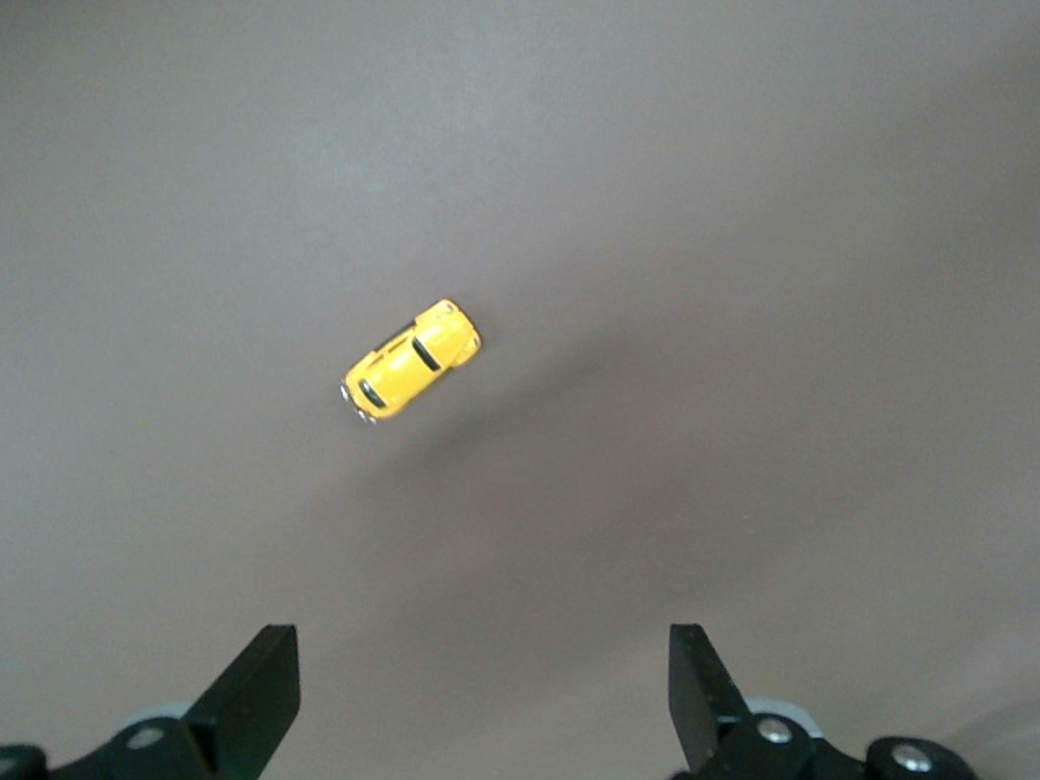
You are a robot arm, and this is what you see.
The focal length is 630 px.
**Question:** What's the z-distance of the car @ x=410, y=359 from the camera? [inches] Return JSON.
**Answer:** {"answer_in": 18.0}

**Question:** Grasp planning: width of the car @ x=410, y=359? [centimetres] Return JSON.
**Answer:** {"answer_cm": 4.4}

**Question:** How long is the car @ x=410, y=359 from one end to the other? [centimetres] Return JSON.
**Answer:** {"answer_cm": 11.0}

